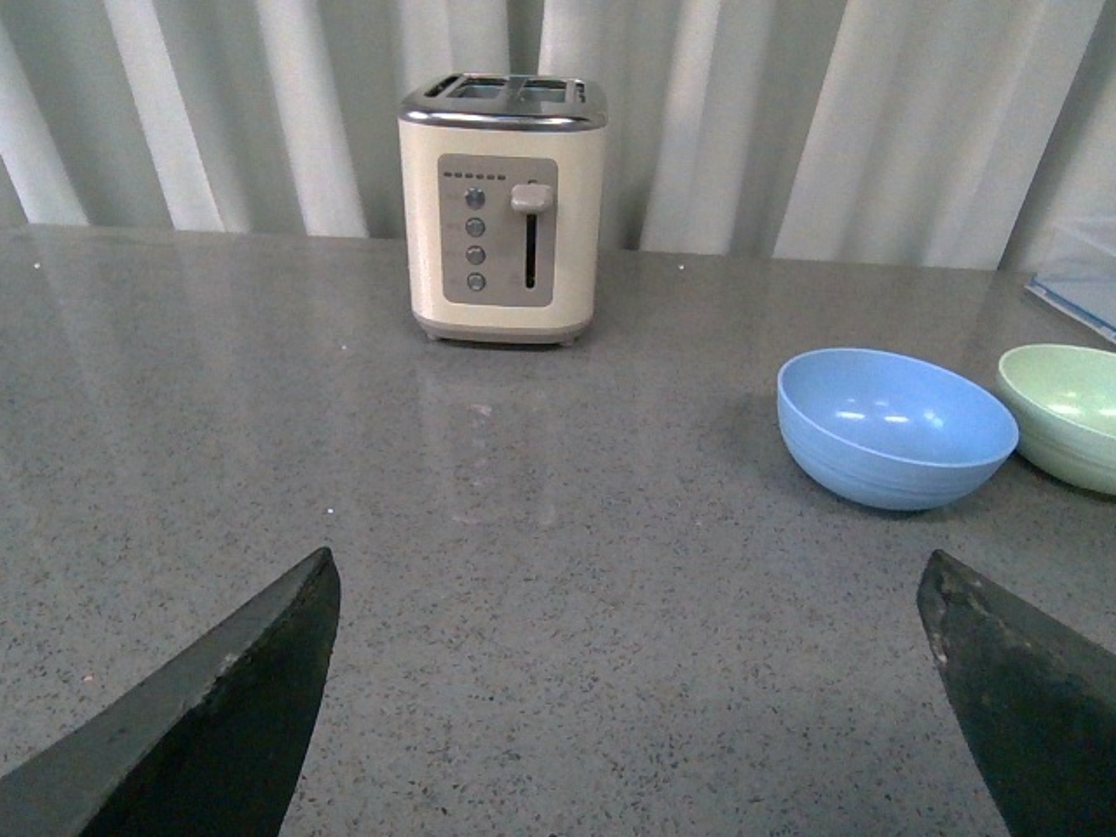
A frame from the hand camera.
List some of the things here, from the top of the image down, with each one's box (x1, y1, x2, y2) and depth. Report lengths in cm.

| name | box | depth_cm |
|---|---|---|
| cream toaster | [399, 73, 607, 344] | 48.1 |
| clear plastic container | [1027, 218, 1116, 344] | 69.3 |
| light green bowl | [997, 344, 1116, 495] | 48.6 |
| blue bowl | [778, 349, 1018, 511] | 45.5 |

